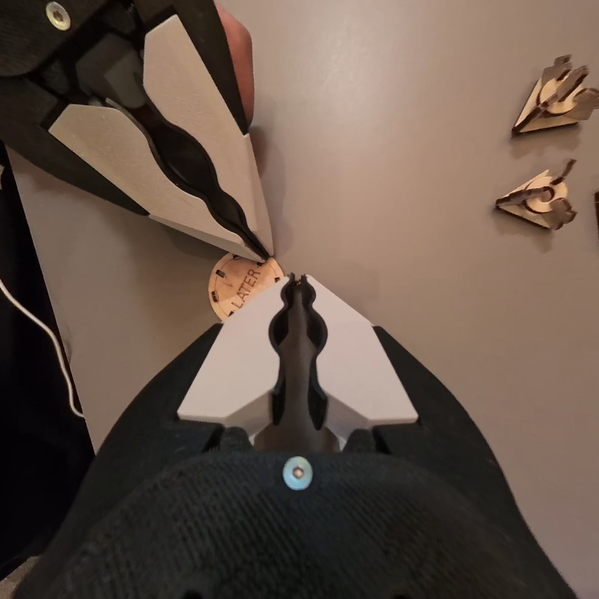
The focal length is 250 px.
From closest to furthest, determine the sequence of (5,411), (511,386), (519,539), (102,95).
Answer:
1. (519,539)
2. (102,95)
3. (511,386)
4. (5,411)

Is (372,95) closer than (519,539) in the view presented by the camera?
No

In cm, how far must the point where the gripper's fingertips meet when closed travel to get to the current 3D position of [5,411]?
22.5

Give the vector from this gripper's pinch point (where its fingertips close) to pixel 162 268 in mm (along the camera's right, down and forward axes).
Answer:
(-96, -7, 23)

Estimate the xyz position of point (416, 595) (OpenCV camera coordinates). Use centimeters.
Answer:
(1.7, 4.3, 3.7)

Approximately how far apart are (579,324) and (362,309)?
0.11 m

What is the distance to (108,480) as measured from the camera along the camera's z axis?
0.170ft

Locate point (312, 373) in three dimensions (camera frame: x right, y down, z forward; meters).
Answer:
(0.004, 0.022, 0.076)

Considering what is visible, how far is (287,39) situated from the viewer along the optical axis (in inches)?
6.18

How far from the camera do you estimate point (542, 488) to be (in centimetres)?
13.5

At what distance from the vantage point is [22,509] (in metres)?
0.18

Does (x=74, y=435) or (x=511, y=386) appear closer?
(x=511, y=386)

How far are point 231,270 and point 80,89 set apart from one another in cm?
10.0

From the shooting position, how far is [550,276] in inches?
5.23

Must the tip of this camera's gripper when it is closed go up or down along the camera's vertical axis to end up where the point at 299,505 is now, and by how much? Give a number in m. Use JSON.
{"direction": "down", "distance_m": 0.052}

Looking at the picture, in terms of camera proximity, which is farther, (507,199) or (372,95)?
(372,95)

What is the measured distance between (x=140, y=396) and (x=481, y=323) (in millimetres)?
161

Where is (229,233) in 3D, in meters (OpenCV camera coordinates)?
(-0.037, -0.035, 0.131)

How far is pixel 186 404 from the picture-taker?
0.07 metres

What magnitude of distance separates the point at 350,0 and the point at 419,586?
24.8cm

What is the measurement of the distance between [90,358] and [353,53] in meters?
0.27

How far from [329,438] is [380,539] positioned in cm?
12.3

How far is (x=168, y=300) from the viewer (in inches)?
6.91

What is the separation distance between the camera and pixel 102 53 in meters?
0.10

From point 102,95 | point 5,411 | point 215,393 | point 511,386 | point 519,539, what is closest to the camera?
point 519,539

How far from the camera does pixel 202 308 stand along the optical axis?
0.17 meters

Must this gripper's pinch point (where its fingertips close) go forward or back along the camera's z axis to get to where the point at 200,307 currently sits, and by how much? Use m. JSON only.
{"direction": "forward", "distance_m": 0.018}
